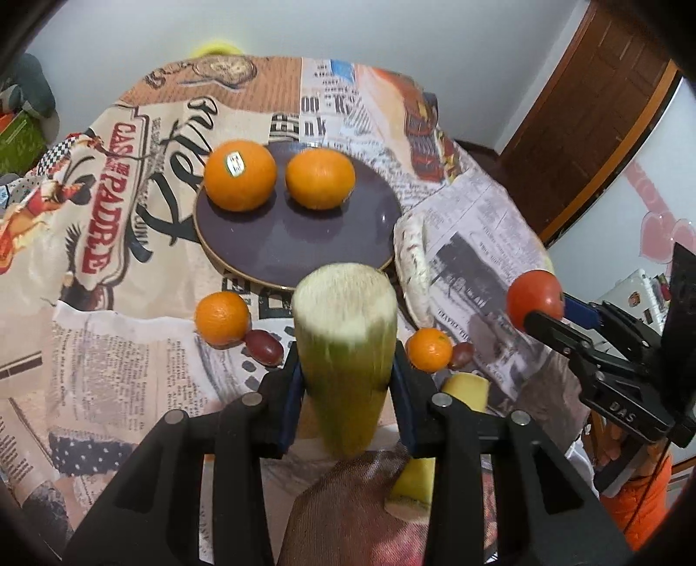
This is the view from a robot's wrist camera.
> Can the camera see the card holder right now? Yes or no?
no
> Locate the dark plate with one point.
(305, 244)
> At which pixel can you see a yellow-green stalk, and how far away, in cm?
(346, 348), 7.6 cm
